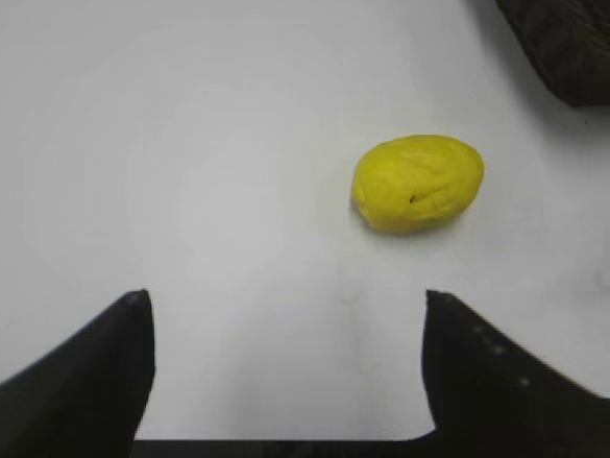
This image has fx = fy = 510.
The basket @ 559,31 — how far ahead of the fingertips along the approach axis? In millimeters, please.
239 mm.

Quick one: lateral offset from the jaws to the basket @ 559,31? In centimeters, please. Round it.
Right 17 cm.

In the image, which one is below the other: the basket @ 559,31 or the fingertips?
The fingertips.

